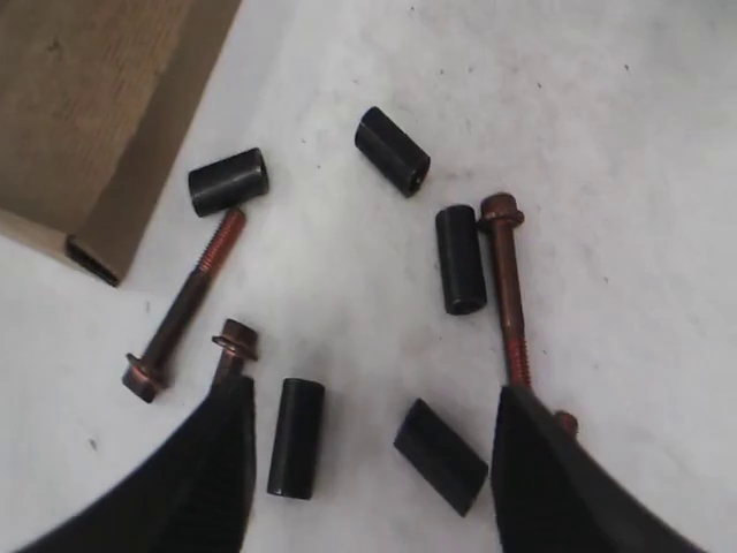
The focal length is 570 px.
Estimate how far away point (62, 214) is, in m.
0.231
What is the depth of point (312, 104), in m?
0.242
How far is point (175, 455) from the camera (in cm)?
8.8
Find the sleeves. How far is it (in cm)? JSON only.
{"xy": [461, 259], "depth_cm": 20.0}
